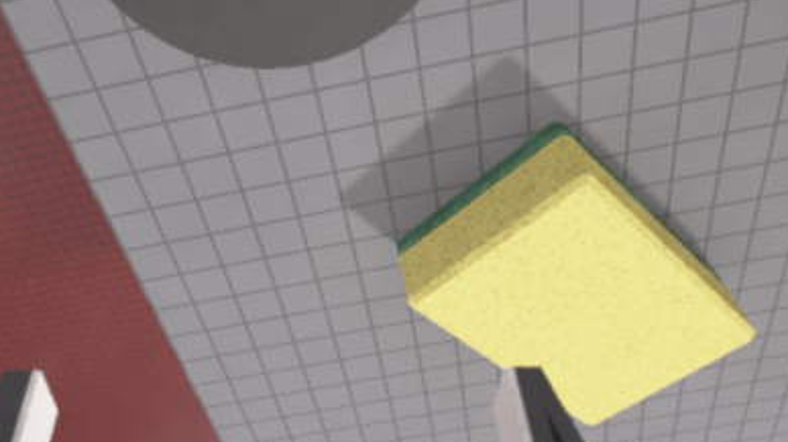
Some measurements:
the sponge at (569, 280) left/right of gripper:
right
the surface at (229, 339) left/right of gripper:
left
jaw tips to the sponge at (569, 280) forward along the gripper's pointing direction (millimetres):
79
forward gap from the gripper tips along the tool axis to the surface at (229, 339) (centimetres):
10
